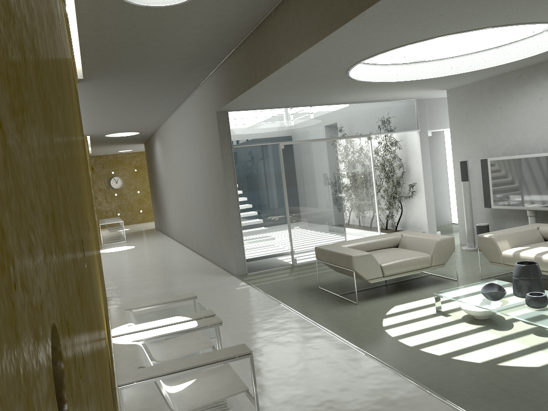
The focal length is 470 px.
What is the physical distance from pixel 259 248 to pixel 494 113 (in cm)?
428

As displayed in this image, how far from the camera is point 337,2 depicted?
374cm

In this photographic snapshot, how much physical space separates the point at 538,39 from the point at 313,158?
373cm

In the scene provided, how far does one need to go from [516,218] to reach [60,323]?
7.72 meters

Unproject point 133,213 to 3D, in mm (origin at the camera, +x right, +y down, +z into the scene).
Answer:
(-6439, 356, 21752)

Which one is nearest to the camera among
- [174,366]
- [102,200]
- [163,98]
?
[174,366]

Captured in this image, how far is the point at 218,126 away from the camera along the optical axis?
25.1 feet

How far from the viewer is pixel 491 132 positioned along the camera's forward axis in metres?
7.42

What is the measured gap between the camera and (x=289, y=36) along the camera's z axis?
15.3 feet

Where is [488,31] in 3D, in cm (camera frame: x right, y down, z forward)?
(251, -203, 554)

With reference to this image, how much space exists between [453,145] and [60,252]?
8.38 m

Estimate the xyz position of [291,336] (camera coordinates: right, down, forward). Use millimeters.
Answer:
(172, 1292, 4685)

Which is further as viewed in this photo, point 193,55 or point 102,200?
point 102,200

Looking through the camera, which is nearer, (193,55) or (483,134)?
(193,55)

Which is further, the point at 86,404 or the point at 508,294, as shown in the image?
the point at 508,294

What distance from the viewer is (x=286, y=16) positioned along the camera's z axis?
4681 mm

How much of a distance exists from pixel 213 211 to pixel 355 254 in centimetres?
390

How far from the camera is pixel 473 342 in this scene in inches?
158

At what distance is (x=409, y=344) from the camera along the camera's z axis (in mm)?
4148

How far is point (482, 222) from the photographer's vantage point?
7.83m

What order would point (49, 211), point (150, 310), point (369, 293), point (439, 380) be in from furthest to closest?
point (150, 310), point (369, 293), point (439, 380), point (49, 211)

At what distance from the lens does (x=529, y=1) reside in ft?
11.9

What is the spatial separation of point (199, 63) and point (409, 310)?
441cm
